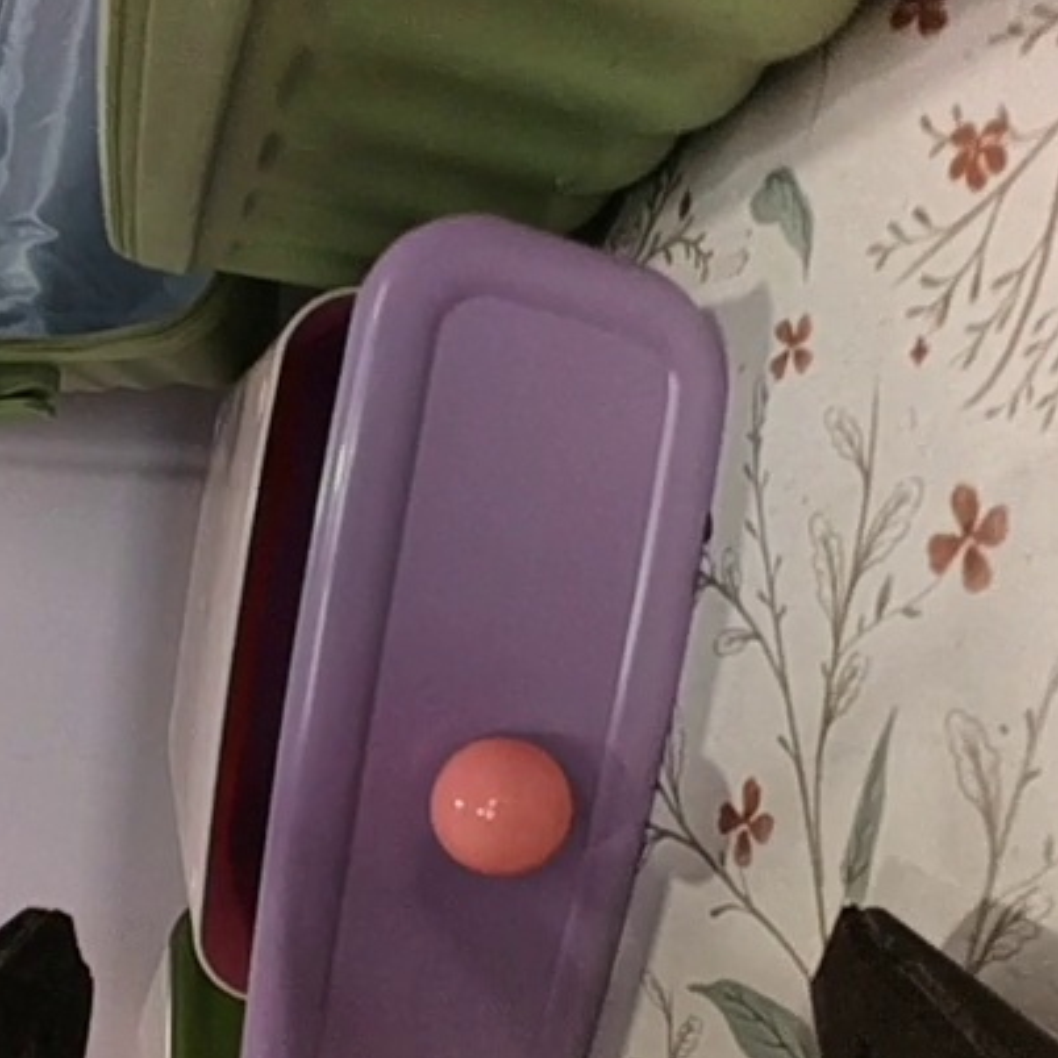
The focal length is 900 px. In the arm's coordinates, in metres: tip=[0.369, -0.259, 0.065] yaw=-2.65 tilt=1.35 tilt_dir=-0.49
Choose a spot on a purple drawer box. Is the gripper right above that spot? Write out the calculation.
Purple drawer box: pixel (485, 688)
Where the gripper would land: (843, 941)
Error right in the image ~ -0.038 m
Error up in the image ~ 0.048 m
Image right, in the arm's axes = (cos(yaw), sin(yaw)) = (cos(-2.65), sin(-2.65)) = (-0.882, -0.472)
Image up, in the arm's axes = (-sin(yaw), cos(yaw)) = (0.472, -0.882)
Move = error right * image right + error up * image up = -0.038 * (-0.882, -0.472) + 0.048 * (0.472, -0.882) = (0.056, -0.024) m
Target = tip + move = (0.369, -0.259) + (0.056, -0.024) = (0.425, -0.283) m
Distance to move = sqrt(0.056**2 + (-0.024)**2) = 0.061 m
Lined up (within 0.02 m)? 0.061 >= 0.02, so no
